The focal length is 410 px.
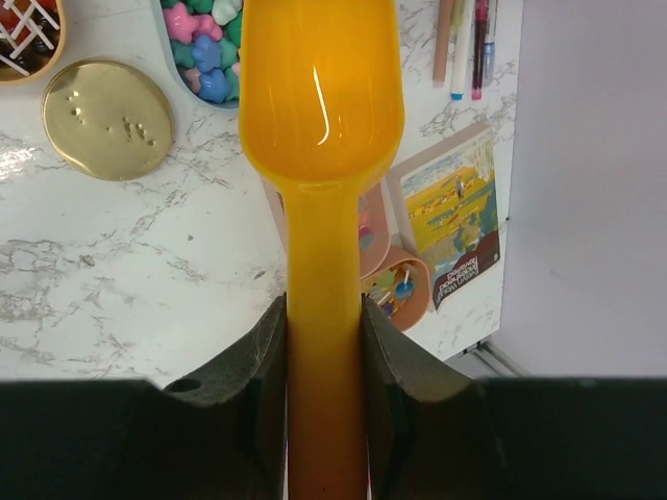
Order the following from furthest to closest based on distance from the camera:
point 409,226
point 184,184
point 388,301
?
1. point 388,301
2. point 409,226
3. point 184,184

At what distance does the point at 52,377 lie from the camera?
35.7 centimetres

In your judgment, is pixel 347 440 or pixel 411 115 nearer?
pixel 347 440

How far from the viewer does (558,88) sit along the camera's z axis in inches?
16.69

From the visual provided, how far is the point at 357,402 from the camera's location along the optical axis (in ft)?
0.36

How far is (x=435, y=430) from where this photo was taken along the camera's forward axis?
0.157ft

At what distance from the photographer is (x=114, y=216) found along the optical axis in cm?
32.5

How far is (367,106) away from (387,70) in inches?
0.48

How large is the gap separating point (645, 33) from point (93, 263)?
0.50 meters

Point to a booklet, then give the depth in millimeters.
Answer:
[459,214], 473 millimeters

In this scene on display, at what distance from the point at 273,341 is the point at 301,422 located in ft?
0.09

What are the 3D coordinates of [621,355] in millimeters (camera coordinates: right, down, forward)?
(340, 123, 473)

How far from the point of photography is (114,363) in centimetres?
37.9

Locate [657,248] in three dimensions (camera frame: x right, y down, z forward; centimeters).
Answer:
(31.7, -0.3, 39.3)

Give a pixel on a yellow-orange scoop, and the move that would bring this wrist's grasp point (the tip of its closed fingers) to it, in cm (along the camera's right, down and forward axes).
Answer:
(322, 94), offset (-0.1, -6.2, -4.1)

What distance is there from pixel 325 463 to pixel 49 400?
8.7cm

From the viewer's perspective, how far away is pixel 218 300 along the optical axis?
40.2cm

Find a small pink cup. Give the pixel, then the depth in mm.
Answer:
(401, 292), 479 mm

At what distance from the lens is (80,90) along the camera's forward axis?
272 millimetres
